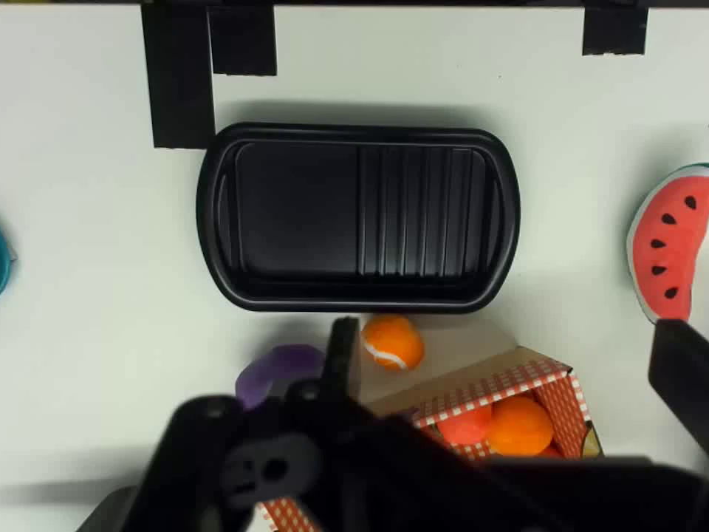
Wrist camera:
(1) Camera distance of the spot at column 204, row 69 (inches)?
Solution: 16.9 inches
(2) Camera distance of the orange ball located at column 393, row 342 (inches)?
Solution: 17.4 inches
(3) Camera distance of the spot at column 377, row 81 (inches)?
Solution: 16.8 inches
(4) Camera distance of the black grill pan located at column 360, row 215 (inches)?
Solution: 17.9 inches
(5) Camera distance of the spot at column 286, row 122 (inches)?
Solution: 17.3 inches
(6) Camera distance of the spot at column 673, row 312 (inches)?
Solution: 16.4 inches
